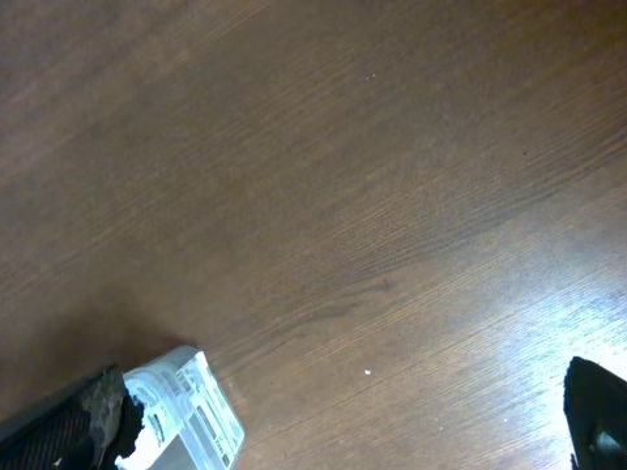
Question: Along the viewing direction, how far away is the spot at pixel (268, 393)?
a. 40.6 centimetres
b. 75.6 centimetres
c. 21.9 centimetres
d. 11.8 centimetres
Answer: a

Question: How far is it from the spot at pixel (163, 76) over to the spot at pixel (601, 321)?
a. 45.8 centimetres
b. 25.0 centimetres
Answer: a

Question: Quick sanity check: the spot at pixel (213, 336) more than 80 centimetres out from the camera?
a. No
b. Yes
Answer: a

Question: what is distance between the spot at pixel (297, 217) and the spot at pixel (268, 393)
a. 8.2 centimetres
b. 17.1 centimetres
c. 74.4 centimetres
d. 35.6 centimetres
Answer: b

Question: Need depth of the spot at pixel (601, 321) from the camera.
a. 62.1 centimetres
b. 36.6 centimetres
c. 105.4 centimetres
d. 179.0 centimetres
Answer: b

